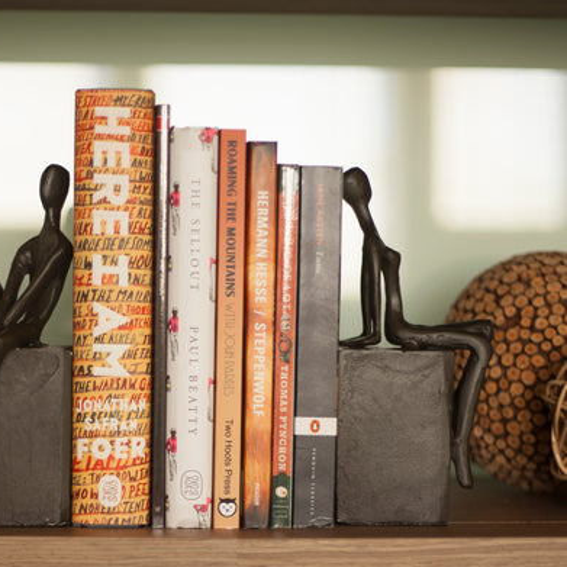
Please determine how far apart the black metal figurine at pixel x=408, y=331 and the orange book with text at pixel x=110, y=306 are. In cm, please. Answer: about 16 cm
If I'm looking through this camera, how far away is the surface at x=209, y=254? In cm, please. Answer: about 72 cm
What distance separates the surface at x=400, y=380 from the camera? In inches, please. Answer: about 29 in
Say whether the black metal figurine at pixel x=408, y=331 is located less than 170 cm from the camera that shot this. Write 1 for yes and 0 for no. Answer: 1
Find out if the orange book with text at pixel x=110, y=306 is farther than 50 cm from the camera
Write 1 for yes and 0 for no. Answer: 1
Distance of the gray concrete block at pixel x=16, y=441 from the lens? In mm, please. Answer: about 713 mm
